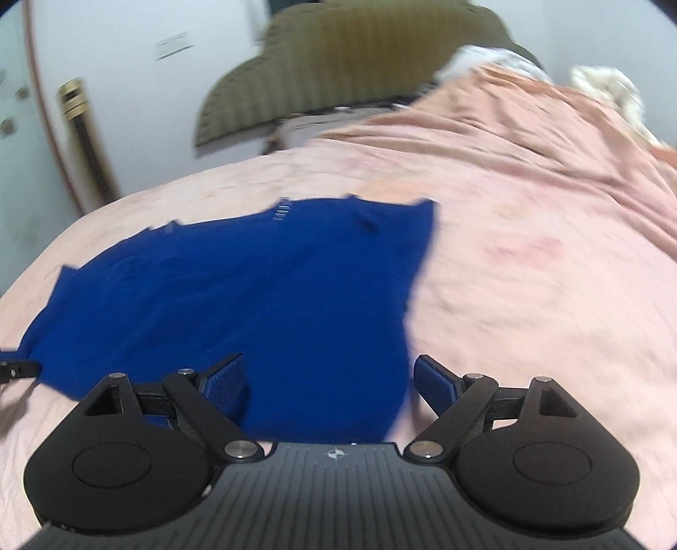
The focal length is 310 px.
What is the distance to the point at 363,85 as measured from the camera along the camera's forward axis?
1245 mm

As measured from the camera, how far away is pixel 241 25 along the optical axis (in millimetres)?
990

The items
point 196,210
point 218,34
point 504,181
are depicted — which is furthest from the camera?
point 218,34

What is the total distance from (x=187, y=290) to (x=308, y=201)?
0.175 m

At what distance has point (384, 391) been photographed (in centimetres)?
15.8

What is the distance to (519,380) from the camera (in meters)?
0.145

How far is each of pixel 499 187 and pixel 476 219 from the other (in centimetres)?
8.5

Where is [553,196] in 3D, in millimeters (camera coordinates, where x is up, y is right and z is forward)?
(95, 240, 279)

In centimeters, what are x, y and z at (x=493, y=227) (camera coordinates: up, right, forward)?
(5.1, 14.5, 26.2)

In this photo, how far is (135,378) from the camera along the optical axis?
192 millimetres

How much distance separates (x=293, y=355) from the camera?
7.57 inches

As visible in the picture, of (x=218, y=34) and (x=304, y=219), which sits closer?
(x=304, y=219)

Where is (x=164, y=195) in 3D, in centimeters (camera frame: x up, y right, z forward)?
(18.2, -35.8, 57.0)

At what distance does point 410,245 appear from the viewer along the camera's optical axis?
24.2 centimetres

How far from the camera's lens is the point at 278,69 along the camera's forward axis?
3.676ft

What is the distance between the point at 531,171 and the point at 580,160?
0.336 feet

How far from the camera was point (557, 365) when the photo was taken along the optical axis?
14.4cm

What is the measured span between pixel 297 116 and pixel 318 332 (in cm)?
129.9

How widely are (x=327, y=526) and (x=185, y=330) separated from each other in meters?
0.224

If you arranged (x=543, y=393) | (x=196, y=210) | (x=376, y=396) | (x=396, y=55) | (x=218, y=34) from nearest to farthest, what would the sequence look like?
(x=543, y=393) → (x=376, y=396) → (x=196, y=210) → (x=218, y=34) → (x=396, y=55)

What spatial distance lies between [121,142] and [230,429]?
158.8 cm

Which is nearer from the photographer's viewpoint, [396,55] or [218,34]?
[218,34]

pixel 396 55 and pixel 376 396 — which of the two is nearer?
pixel 376 396
